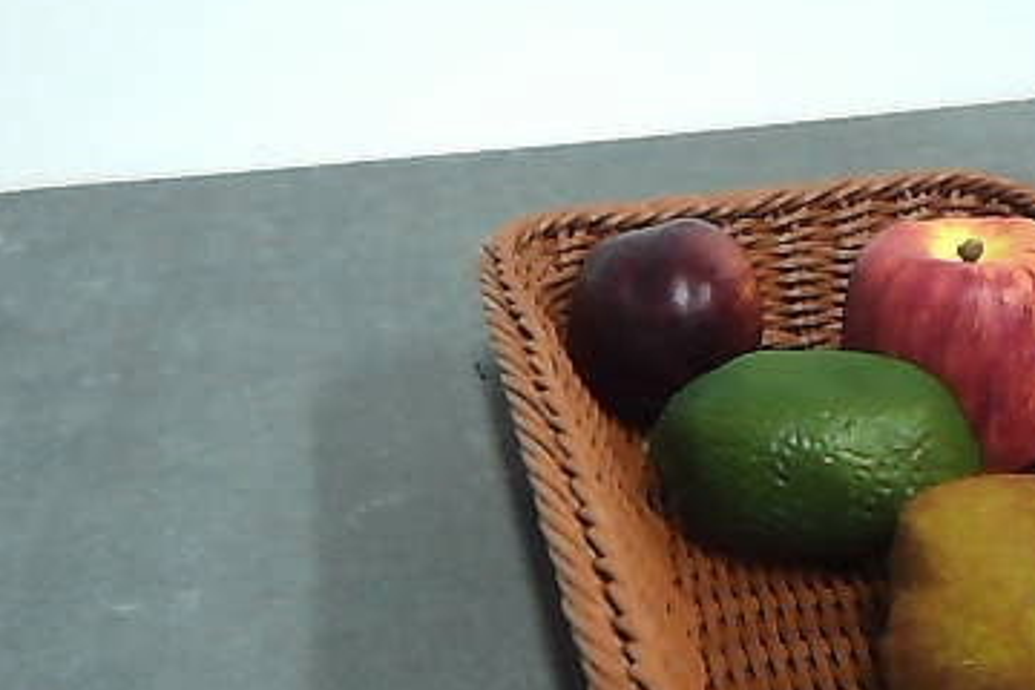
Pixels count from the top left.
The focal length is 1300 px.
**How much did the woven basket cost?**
I can't tell the basket's price from a photo.

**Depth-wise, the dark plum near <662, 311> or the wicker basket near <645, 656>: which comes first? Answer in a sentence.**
The wicker basket is closer.

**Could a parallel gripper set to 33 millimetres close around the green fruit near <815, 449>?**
no

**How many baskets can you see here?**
There is one basket.

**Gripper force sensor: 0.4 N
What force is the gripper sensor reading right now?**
0.4 N

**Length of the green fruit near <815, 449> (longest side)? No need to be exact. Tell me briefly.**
85 millimetres end to end.

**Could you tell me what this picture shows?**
It shows a brown woven basket on a gray surface, holding a dark purple fruit, a red and yellow apple, a green fruit and a partly visible yellowish one.

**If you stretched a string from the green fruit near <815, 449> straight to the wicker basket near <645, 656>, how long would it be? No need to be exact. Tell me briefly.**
Roughly 104 millimetres in a straight line.

